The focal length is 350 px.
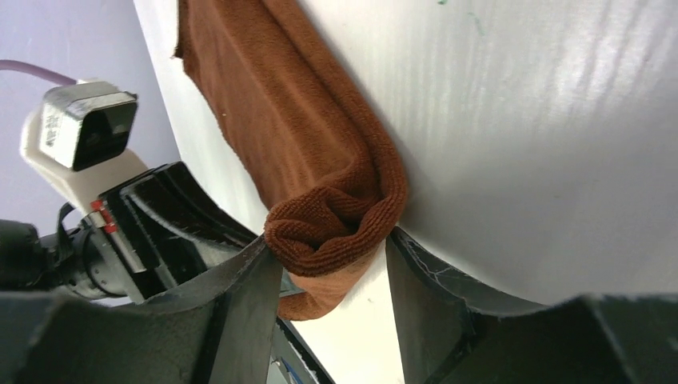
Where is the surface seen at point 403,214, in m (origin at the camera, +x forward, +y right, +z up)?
(0.147, 0.028, -0.009)

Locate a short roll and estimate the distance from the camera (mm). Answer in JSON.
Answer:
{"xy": [336, 225], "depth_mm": 140}

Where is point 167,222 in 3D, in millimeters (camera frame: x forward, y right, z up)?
(203, -100, -17)

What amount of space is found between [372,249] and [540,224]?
0.07 m

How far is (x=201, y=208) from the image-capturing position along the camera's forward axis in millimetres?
228

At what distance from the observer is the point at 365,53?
133mm

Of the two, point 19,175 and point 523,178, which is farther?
point 19,175

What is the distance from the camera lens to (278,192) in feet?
0.75

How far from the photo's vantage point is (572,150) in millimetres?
83

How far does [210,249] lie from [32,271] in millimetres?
114

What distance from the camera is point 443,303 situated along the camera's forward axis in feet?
0.23

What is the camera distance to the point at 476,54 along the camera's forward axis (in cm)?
9.5

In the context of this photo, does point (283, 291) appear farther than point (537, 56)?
Yes

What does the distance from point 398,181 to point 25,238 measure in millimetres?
236

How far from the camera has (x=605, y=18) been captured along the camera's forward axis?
0.07m

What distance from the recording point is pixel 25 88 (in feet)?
1.76

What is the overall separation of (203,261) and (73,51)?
54.7 cm

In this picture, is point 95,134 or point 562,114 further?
point 95,134
